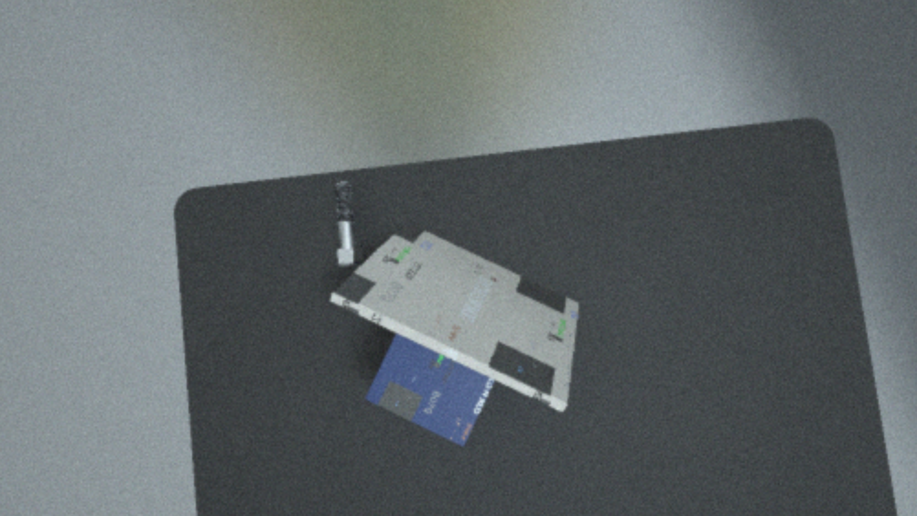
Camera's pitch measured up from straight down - 7 degrees
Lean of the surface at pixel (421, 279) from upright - 31 degrees
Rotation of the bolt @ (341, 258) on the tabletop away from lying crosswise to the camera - 85 degrees
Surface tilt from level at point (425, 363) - 0 degrees
